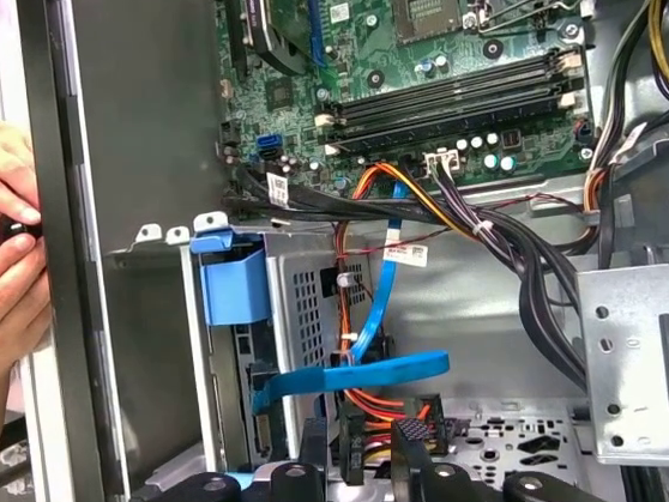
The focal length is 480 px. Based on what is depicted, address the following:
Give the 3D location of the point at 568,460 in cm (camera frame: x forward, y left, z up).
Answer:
(23.7, -11.8, -10.6)

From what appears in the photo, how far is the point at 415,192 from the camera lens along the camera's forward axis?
0.855ft

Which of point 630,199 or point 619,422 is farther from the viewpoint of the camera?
point 630,199

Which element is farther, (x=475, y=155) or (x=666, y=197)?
(x=475, y=155)

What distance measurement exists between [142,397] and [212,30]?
275mm

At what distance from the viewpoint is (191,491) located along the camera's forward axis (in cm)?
10.2

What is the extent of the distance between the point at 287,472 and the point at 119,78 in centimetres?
22.2

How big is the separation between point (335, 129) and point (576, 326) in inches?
7.69

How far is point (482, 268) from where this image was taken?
31.5 cm

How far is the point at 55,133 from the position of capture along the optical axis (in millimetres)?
212

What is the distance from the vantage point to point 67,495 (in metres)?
0.462

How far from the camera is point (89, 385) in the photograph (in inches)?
8.25

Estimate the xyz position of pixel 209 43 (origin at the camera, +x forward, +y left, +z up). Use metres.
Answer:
(0.356, 0.094, 0.156)

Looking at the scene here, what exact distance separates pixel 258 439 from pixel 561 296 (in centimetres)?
14.8

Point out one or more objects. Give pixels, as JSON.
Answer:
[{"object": "blue cable", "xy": [357, 377]}]

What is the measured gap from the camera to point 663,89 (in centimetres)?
24.2

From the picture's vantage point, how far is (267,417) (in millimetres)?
205

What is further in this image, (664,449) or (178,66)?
(178,66)
